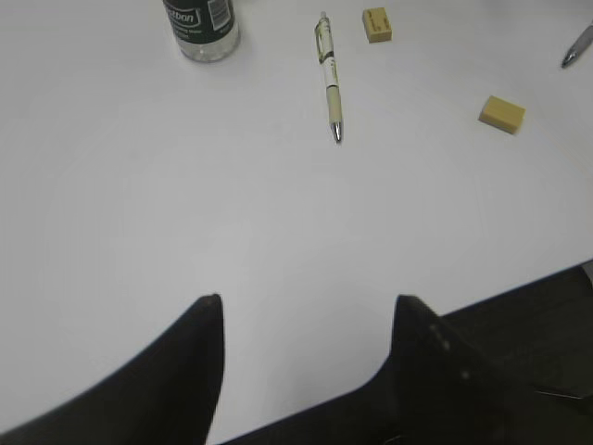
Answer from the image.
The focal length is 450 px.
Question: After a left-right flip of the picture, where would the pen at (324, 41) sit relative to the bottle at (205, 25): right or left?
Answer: Left.

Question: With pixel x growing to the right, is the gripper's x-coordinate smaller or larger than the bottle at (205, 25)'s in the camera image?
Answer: Larger.

